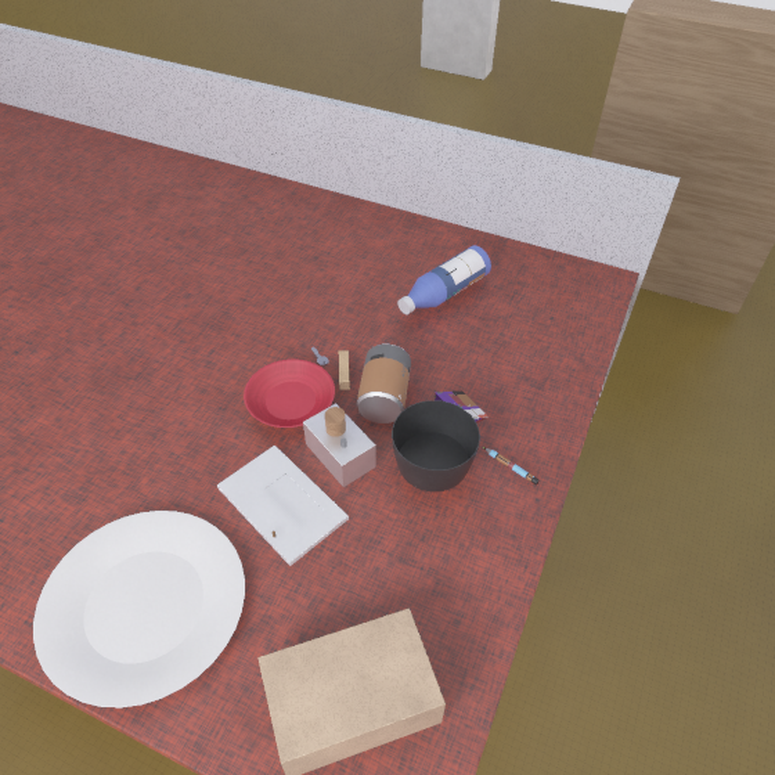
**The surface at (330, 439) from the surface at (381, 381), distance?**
around 12 cm

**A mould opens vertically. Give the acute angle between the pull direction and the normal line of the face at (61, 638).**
around 15 degrees

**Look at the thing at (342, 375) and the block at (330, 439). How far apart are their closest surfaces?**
around 7 cm

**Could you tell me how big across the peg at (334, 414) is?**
around 3 cm

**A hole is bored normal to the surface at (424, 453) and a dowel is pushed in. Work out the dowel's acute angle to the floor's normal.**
around 0 degrees

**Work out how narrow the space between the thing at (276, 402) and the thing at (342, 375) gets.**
around 1 cm

